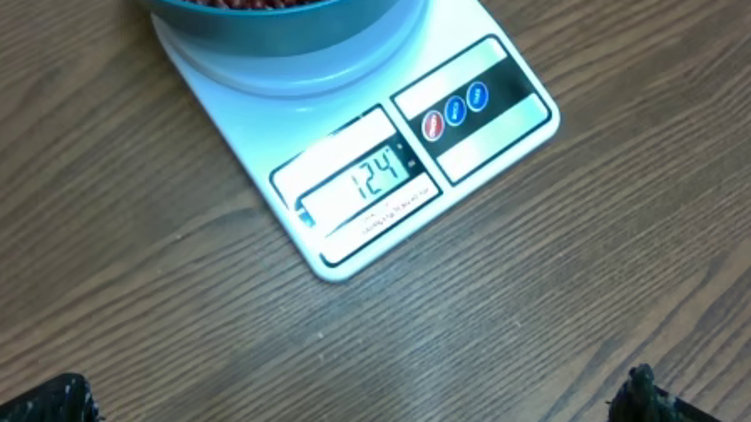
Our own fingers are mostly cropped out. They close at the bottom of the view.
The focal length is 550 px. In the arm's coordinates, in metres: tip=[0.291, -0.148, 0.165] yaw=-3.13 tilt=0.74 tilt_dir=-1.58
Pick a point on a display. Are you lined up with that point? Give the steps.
Display: at (353, 190)
Where the gripper would land if it went straight down: (352, 384)
Error right in the image ≈ -0.001 m
Error up in the image ≈ 0.091 m
Image right, in the arm's axes = (cos(yaw), sin(yaw)) = (cos(-3.13), sin(-3.13)) = (-1.000, -0.012)
Image up, in the arm's axes = (-sin(yaw), cos(yaw)) = (0.012, -1.000)
Move = error right × image right + error up × image up = -0.001 × (-1.000, -0.012) + 0.091 × (0.012, -1.000) = (0.002, -0.091) m
New position = tip + move = (0.291, -0.148) + (0.002, -0.091) = (0.293, -0.239) m
Length of the move = √(0.002² + (-0.091)²) = 0.091 m
Lined up (within 0.02 m)? 0.091 ≥ 0.02, so no
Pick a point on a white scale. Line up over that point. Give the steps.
White scale: at (372, 126)
Where the gripper would land if it went straight down: (352, 384)
Error right in the image ≈ 0.007 m
Error up in the image ≈ 0.123 m
Image right, in the arm's axes = (cos(yaw), sin(yaw)) = (cos(-3.13), sin(-3.13)) = (-1.000, -0.012)
Image up, in the arm's axes = (-sin(yaw), cos(yaw)) = (0.012, -1.000)
Move = error right × image right + error up × image up = 0.007 × (-1.000, -0.012) + 0.123 × (0.012, -1.000) = (-0.006, -0.123) m
New position = tip + move = (0.291, -0.148) + (-0.006, -0.123) = (0.285, -0.271) m
Length of the move = √((-0.006)² + (-0.123)²) = 0.123 m
Lined up already (within 0.02 m)? 0.123 ≥ 0.02, so no
